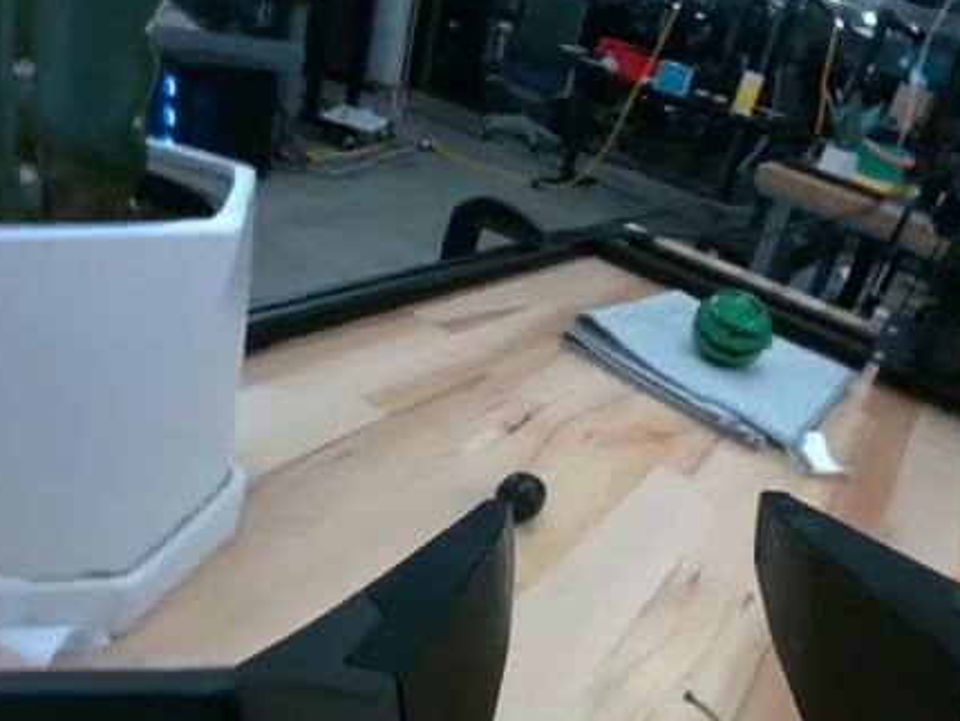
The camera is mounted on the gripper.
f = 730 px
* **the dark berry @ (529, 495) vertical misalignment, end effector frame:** 10.5 centimetres down
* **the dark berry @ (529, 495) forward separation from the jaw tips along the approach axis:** 21.3 centimetres
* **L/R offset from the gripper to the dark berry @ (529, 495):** 2.8 centimetres left
